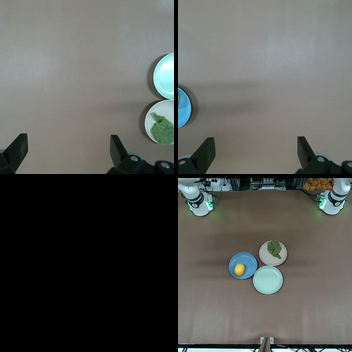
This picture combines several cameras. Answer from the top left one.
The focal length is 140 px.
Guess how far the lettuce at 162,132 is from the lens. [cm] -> approx. 62.7 cm
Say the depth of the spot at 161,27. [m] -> approx. 0.601 m
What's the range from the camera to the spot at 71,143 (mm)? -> approx. 624 mm
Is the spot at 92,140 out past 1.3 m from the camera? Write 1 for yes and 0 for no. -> 0
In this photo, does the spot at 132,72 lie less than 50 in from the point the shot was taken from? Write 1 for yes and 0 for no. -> 1
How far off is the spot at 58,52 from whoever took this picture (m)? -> approx. 0.584 m
